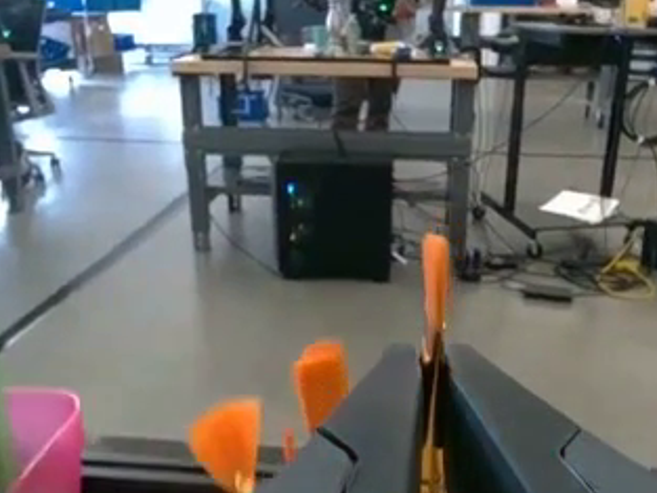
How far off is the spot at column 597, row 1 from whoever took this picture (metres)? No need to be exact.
2.71 metres
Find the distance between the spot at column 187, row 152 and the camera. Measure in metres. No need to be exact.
2.99 metres
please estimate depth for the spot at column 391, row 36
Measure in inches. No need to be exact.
121 inches
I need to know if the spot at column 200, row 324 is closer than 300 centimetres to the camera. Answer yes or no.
Yes
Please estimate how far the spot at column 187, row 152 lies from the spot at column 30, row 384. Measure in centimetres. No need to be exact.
124 centimetres
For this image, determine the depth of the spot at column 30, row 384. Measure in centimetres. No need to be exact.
212 centimetres
